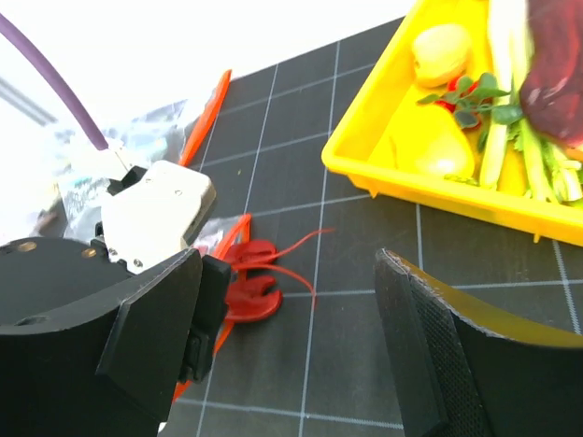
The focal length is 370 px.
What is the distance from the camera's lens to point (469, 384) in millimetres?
71

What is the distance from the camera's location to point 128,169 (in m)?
0.213

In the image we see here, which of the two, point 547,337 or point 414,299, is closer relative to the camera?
point 547,337

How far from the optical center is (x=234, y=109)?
60.2 cm

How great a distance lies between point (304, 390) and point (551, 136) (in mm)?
292

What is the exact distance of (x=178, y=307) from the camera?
0.125m

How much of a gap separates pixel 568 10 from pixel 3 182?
3.098 ft

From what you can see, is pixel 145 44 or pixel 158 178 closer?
pixel 158 178

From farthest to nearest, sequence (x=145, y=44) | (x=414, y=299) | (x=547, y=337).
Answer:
(x=145, y=44) → (x=414, y=299) → (x=547, y=337)

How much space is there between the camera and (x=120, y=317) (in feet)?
0.273

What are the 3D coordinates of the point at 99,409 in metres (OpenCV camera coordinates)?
(-0.040, 0.040, 0.076)

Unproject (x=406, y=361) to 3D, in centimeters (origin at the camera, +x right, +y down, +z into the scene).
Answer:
(3.5, 4.3, 10.9)

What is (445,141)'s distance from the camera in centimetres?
31.7

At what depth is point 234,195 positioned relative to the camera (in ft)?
1.623

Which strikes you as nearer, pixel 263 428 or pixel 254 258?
pixel 263 428

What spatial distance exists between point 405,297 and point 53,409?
0.090 meters

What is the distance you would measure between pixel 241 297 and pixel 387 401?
17.2cm

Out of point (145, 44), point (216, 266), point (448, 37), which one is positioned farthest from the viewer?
point (145, 44)

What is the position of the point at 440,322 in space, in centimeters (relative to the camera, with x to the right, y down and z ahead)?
(3.5, 2.4, 8.5)

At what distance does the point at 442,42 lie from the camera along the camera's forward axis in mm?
377

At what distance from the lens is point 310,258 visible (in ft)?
1.273

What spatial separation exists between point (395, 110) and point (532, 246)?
0.209 m

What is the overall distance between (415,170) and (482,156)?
0.069 metres
